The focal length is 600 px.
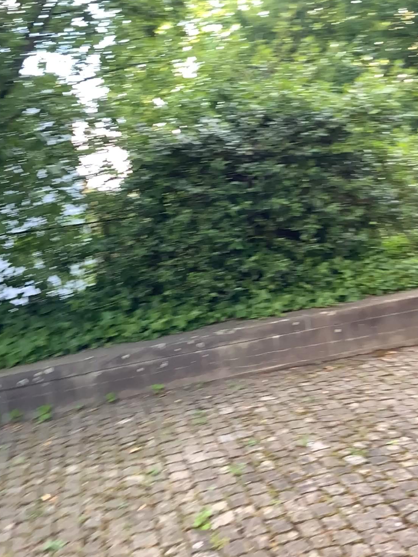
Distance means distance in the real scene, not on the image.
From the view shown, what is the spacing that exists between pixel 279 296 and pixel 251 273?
32cm

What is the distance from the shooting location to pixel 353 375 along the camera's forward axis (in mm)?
4207

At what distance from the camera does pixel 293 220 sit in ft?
15.8

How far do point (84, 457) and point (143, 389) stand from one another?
40.2 inches

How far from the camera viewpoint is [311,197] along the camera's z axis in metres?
4.82

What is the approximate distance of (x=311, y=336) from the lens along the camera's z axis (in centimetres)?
472

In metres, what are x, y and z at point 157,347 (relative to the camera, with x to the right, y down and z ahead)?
(-0.38, 0.51, 4.50)

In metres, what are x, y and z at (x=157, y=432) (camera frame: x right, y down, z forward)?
(-0.30, 0.91, 3.65)

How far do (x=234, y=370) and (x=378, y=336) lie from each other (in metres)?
1.17

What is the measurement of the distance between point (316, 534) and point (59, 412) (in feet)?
7.58

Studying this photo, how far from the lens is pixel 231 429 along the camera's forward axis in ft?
11.6

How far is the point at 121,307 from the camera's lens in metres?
4.79

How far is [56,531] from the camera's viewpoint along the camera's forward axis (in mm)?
2687

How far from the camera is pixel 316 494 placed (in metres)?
2.66

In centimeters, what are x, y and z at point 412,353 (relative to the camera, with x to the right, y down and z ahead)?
(148, 54, 443)

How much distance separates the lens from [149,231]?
4678 mm
